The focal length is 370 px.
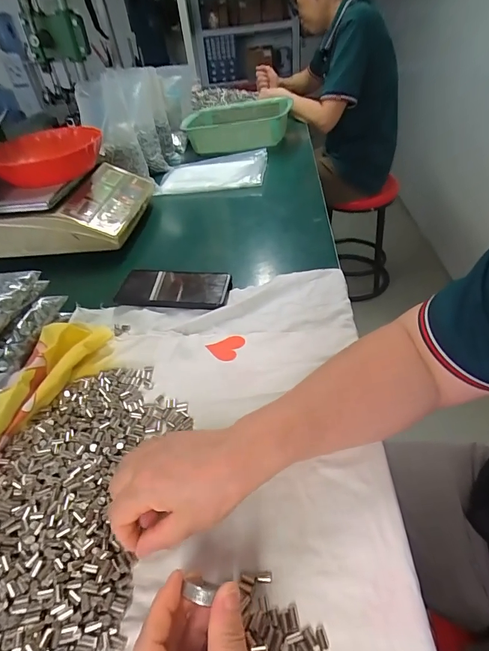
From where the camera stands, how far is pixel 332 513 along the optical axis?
29.1cm

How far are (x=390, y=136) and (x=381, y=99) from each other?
160mm

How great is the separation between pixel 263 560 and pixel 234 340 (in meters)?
0.24

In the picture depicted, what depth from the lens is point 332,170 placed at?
1280mm

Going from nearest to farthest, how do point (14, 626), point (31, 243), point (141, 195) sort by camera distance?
point (14, 626) → point (31, 243) → point (141, 195)

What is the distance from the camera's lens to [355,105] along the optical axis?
1091 mm

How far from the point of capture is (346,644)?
23.1 centimetres

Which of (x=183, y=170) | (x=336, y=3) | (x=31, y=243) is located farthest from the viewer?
(x=336, y=3)

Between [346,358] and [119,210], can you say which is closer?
[346,358]

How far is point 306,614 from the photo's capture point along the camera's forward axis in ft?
0.80

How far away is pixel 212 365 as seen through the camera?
0.43 meters

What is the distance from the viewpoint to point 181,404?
0.39 metres

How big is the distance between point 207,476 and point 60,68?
1.53m

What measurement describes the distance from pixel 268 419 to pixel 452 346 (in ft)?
0.52

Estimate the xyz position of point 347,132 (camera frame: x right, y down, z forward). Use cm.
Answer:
(32.6, -61.1, 117.7)

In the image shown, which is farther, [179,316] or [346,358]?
[179,316]

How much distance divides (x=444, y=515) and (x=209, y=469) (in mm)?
338

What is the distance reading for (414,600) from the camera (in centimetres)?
24.5

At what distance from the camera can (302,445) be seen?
28.0cm

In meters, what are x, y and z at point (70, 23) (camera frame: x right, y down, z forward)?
(-0.516, -0.896, 1.111)

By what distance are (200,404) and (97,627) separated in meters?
0.20

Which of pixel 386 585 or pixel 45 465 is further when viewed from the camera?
pixel 45 465

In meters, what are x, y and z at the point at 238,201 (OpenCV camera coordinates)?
(-0.014, -0.277, 0.824)
